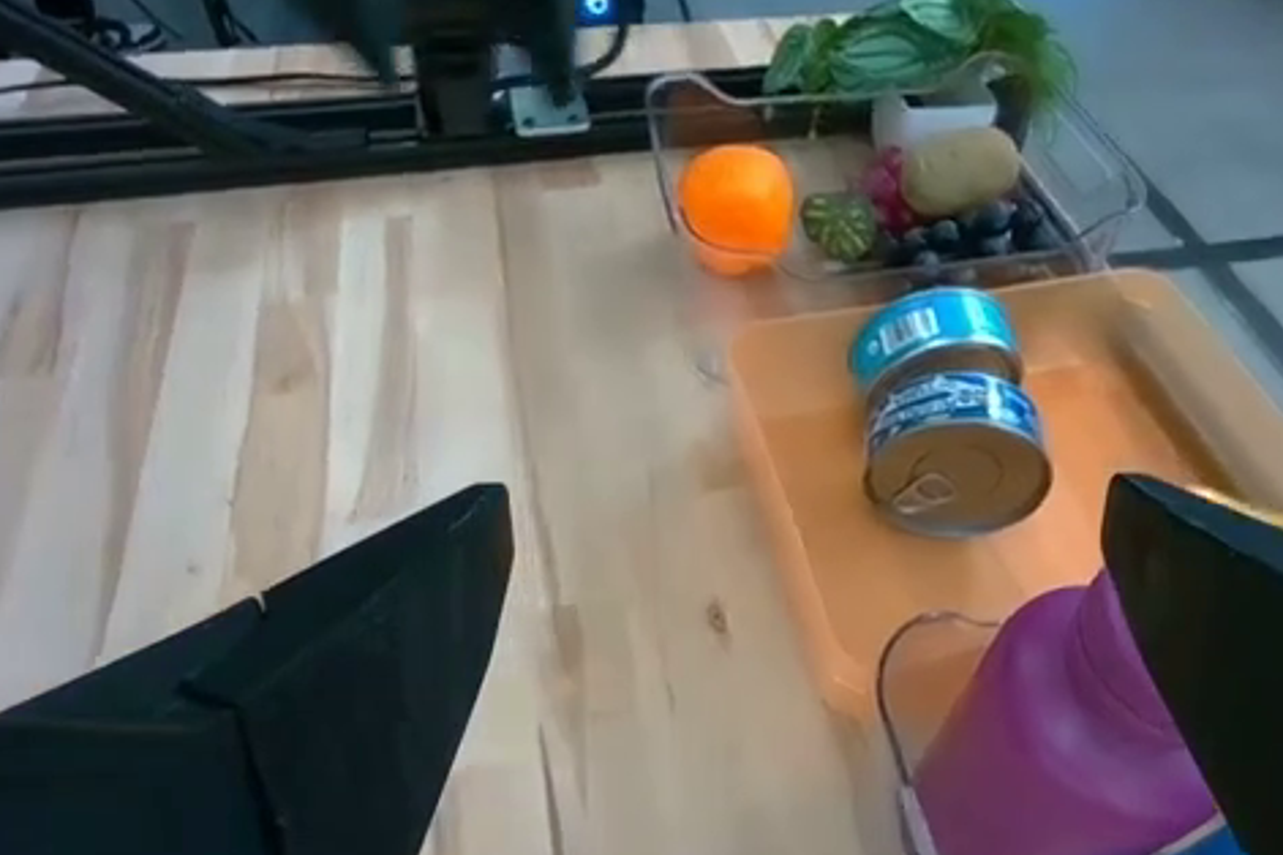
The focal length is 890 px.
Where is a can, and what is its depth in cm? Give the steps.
Position in the image: (957, 466)
Opposite edges: (867, 453), (1044, 453)
Size in pixels = 1044 - 867 = 177 px
Actual size ≈ 7.8 cm
Distance = focal length * actual size / size in pixels = 890 * 7.8 / 177 = 39.2 cm
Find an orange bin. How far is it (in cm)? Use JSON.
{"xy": [1159, 409], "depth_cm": 50.0}
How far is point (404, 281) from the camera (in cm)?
53.8
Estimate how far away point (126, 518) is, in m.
0.415
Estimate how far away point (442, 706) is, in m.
0.087
